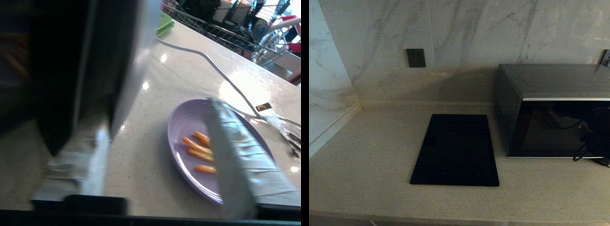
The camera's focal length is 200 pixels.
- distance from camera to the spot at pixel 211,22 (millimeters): 967
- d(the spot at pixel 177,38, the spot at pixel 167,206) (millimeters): 432
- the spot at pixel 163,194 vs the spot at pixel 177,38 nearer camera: spot at pixel 163,194
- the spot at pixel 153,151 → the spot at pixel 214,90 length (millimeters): 232
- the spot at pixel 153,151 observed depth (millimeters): 308
